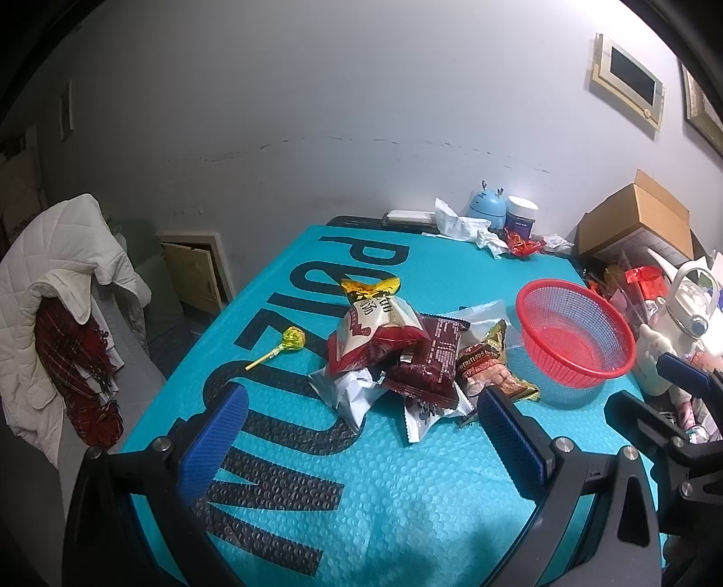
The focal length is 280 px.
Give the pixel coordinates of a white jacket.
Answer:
[68, 252]

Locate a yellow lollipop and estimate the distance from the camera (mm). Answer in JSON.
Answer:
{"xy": [291, 340], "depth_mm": 294}

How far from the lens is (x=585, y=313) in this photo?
11.99 inches

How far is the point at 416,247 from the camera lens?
50.6 cm

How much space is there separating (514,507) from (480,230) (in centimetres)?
46.8

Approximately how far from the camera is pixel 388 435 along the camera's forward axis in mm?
226

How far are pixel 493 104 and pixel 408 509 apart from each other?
26.75 inches

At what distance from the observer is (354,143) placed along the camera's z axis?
0.561m

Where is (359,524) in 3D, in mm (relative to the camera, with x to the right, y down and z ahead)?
(-1, 165, 162)

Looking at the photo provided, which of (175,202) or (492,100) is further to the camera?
(175,202)

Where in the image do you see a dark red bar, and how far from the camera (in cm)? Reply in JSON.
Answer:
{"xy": [429, 366], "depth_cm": 21.8}

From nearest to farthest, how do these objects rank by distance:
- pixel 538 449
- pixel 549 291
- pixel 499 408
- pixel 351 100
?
pixel 538 449 → pixel 499 408 → pixel 549 291 → pixel 351 100

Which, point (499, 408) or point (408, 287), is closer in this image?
point (499, 408)

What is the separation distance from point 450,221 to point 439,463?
1.526 ft

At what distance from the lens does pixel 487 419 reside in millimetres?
96

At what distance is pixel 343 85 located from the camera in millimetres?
478

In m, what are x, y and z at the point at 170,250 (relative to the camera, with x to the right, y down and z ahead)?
(-0.746, -0.217, 0.890)

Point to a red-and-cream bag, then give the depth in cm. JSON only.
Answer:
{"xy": [374, 329], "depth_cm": 22.9}

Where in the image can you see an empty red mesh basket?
[576,334]

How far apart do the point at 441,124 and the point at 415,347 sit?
509mm

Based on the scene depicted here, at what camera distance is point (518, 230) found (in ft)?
1.669

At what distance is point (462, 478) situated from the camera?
7.41 inches
